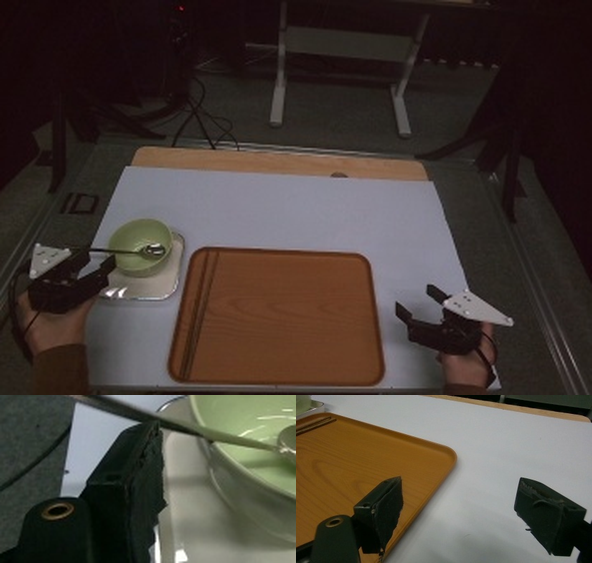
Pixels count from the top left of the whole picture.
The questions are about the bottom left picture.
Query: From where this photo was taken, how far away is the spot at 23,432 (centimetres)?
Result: ~103.7 centimetres.
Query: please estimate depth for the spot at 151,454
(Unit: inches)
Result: ~3.5 inches.
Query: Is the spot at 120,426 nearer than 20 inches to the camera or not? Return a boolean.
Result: True
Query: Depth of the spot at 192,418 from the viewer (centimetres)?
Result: ~13.7 centimetres.
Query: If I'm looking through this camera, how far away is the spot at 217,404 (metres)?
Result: ~0.178 metres.
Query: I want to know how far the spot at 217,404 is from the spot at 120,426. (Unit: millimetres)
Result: ~70 millimetres.
